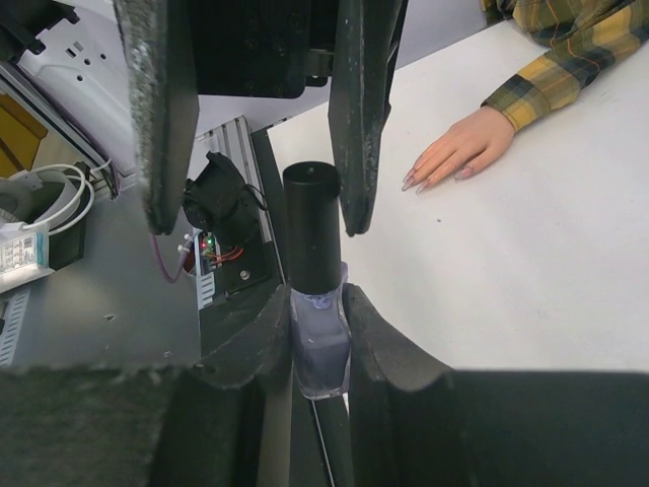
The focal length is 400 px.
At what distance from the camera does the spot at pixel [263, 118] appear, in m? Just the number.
0.821
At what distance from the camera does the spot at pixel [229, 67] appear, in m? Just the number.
0.140
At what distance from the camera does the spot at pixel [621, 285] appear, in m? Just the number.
0.402
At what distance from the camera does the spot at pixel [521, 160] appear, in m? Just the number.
0.526
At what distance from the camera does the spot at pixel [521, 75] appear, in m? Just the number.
0.540
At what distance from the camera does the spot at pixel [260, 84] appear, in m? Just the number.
0.146
